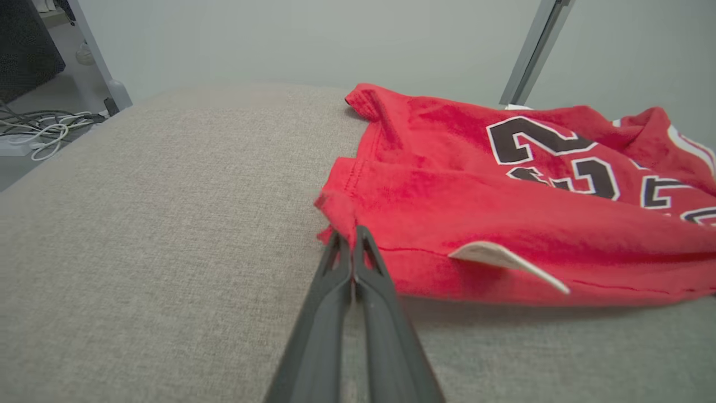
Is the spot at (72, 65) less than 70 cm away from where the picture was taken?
No.
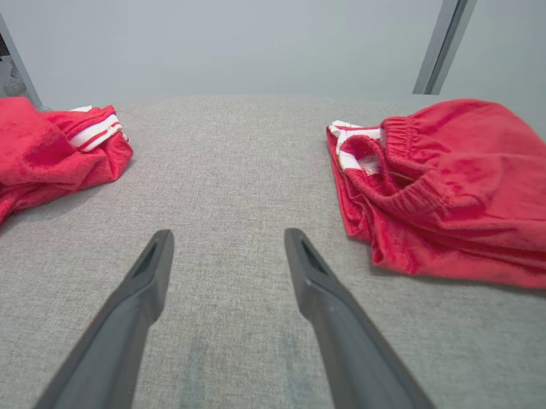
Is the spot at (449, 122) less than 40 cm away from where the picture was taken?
Yes.
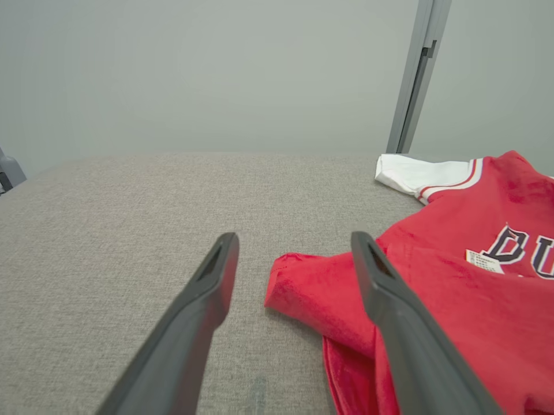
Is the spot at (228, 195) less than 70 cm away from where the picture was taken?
Yes.
